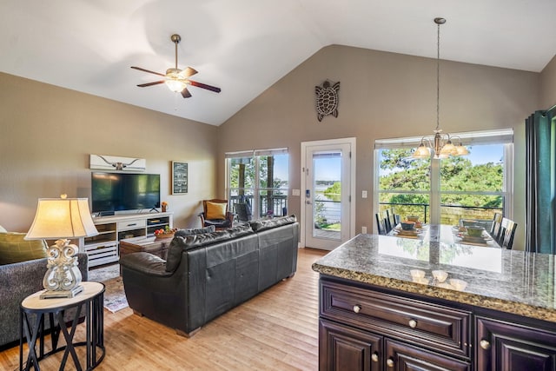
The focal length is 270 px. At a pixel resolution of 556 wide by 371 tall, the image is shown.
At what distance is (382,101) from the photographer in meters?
4.67

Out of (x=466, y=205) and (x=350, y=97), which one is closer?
(x=466, y=205)

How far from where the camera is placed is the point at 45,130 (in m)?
4.14

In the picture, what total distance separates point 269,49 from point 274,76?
0.86m

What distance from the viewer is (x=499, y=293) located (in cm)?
101

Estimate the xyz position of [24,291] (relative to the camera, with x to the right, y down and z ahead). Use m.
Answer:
(-2.04, 0.85, 2.17)

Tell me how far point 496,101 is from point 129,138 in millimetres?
6122

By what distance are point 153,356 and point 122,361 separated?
22 cm

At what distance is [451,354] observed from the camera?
3.45 feet

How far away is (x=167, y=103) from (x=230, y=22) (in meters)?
2.34

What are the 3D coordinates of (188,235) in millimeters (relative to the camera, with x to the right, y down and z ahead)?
(-912, 503, 2730)

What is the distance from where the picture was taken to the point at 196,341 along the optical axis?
228cm

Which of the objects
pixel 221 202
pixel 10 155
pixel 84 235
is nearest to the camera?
pixel 84 235

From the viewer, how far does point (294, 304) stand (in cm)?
297

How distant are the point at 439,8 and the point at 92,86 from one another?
505 centimetres

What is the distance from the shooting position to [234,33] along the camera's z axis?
4.17m

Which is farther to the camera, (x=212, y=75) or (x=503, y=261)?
(x=212, y=75)

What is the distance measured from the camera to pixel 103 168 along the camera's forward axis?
4754 mm

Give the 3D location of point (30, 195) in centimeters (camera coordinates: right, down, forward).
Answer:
(-369, 16, 402)

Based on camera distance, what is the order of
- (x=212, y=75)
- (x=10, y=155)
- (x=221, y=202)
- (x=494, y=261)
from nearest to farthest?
(x=494, y=261), (x=10, y=155), (x=212, y=75), (x=221, y=202)

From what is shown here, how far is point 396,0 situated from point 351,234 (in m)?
3.57

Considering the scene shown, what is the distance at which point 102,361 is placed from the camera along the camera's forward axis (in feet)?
6.66

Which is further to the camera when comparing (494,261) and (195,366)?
(195,366)
